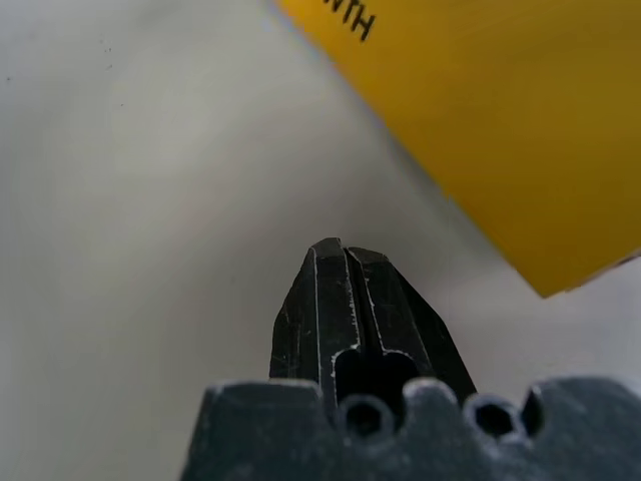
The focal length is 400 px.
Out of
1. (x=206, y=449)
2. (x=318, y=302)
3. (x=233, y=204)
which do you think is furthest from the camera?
(x=233, y=204)

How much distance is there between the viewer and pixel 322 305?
0.07 m

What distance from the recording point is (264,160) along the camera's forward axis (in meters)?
0.12

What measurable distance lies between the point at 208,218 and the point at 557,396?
92 mm

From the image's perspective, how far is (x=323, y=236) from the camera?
10.4cm

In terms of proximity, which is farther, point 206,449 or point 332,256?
point 332,256

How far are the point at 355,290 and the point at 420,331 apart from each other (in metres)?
0.01

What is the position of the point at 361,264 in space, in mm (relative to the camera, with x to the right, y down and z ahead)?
(9, 5, 76)

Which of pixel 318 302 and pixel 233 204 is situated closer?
pixel 318 302

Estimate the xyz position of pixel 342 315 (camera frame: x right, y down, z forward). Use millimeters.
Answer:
(4, 12, 65)

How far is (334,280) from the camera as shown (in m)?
0.07

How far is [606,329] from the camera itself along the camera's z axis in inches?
3.24

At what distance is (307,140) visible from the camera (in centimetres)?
11.4

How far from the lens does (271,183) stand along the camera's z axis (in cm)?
11.2

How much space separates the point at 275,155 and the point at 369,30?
0.04 metres

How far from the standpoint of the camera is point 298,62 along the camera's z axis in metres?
0.12
